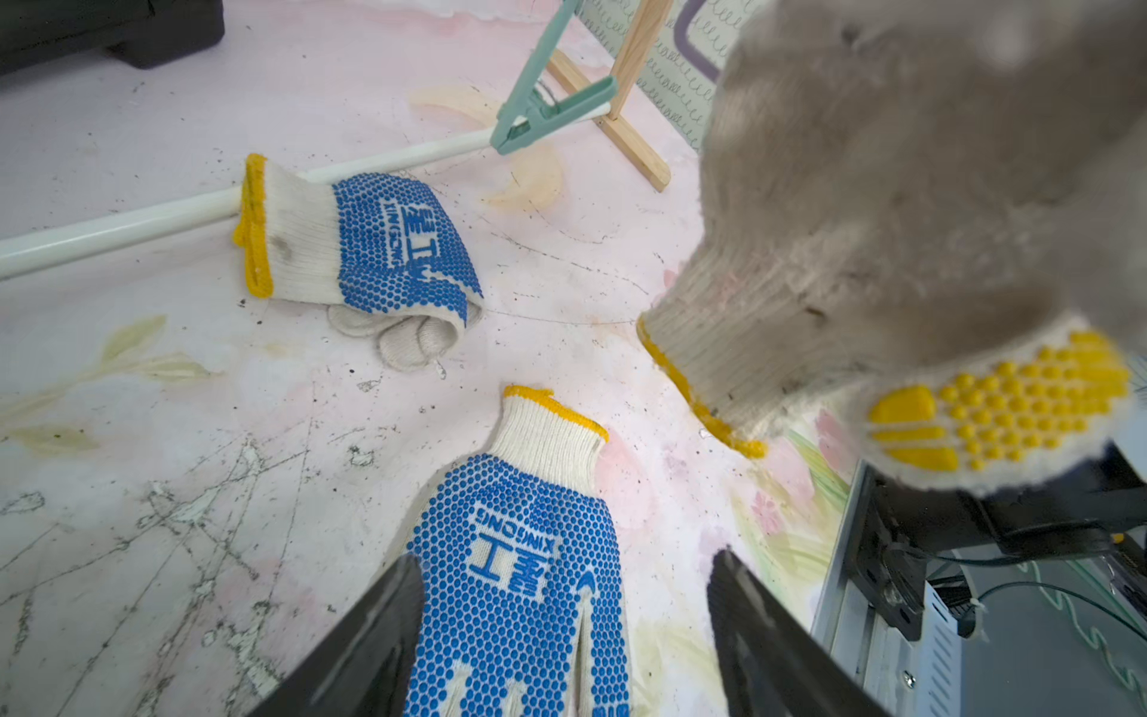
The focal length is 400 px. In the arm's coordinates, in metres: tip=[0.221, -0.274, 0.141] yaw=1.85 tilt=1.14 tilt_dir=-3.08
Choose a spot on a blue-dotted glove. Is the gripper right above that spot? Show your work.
Blue-dotted glove: at (511, 544)
Going straight down, the gripper lands at: (452, 617)
Error right in the image ≈ 0.027 m
Error up in the image ≈ 0.032 m
Image right, in the arm's axes = (cos(yaw), sin(yaw)) = (cos(1.85), sin(1.85)) = (-0.276, 0.961)
Image up, in the arm's axes = (-sin(yaw), cos(yaw)) = (-0.961, -0.276)
Move = error right × image right + error up × image up = 0.027 × (-0.276, 0.961) + 0.032 × (-0.961, -0.276) = (-0.038, 0.017) m
New position = tip + move = (0.221, -0.274) + (-0.038, 0.017) = (0.183, -0.257) m
Distance to move = √((-0.038)² + 0.017²) = 0.042 m
Lined up (within 0.02 m)? 0.042 ≥ 0.02, so no
